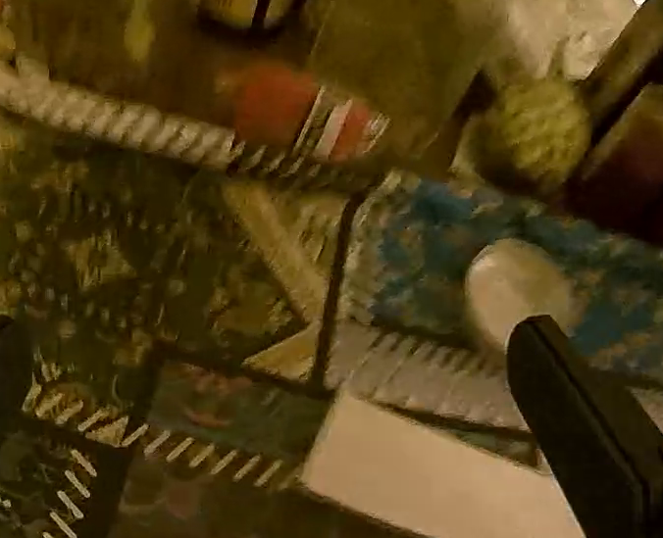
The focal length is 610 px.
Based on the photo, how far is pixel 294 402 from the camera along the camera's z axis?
0.276 meters

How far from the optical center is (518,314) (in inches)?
12.73

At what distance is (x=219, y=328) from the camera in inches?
11.12

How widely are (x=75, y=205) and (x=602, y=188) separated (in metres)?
0.328

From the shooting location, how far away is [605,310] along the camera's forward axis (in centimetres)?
36.0

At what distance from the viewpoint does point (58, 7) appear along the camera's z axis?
228 mm

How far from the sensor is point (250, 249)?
0.310 m

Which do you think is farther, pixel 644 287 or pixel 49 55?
pixel 644 287

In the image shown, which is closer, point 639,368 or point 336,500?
point 336,500

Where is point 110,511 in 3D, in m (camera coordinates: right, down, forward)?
(-0.086, 0.103, 0.224)

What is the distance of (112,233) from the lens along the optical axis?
28.8cm

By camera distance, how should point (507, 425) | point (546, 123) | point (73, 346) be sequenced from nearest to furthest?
point (73, 346) < point (507, 425) < point (546, 123)

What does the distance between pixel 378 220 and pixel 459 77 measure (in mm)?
92

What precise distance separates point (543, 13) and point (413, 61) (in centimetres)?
17.9

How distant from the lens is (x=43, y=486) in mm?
219

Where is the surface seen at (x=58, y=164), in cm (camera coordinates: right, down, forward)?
(-14.2, -5.2, 29.0)

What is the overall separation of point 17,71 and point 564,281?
324mm

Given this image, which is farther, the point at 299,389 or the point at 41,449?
the point at 299,389

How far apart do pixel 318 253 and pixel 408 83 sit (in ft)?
0.348

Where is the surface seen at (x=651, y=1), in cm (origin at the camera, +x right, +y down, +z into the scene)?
(23.3, -17.5, 35.4)

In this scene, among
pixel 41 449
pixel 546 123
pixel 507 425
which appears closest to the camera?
pixel 41 449

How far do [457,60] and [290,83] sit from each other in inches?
3.59

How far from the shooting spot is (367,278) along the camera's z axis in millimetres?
322
